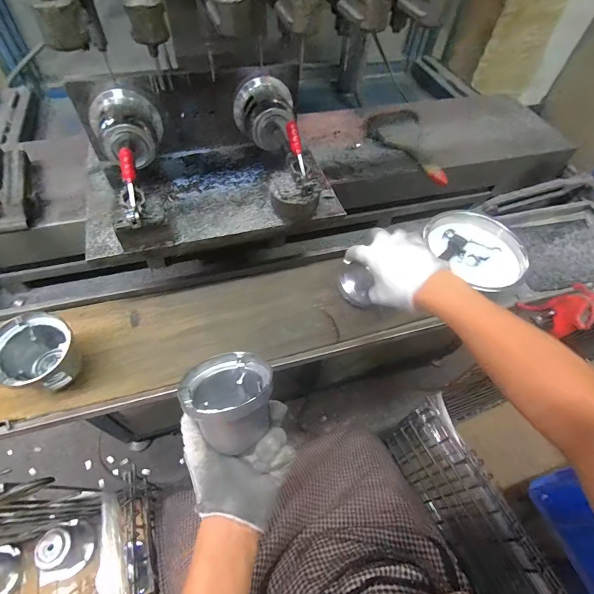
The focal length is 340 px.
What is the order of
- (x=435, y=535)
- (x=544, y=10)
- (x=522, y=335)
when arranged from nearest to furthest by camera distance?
1. (x=522, y=335)
2. (x=435, y=535)
3. (x=544, y=10)

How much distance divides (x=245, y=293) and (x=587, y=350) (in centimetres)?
142.2

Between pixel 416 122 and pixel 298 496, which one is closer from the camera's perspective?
pixel 298 496

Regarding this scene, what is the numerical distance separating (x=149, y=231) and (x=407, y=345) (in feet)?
2.761

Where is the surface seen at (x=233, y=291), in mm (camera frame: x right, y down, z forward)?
(-105, -7, 546)

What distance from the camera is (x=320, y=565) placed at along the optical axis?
40.6cm

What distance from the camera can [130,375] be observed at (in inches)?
18.51

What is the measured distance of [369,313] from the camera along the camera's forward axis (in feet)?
1.807

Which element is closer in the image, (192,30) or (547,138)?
(192,30)

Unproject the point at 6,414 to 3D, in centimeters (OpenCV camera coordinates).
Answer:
(-37.3, 15.1, 41.9)

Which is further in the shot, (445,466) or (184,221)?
(445,466)

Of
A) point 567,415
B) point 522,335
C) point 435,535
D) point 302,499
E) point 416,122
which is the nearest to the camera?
point 567,415

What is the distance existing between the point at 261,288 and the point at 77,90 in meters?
0.358

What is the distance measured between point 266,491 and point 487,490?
54.1 cm

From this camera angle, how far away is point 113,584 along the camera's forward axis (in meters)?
0.464

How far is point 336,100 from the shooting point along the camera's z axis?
3.585 feet

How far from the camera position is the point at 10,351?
403 mm

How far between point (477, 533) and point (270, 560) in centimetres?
48.5

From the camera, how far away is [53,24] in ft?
0.807

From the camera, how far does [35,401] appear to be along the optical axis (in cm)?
43.6

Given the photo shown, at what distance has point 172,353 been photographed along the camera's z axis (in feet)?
1.615

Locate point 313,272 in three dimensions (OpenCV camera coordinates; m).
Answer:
(0.027, -0.040, 0.578)

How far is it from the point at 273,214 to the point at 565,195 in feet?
2.174
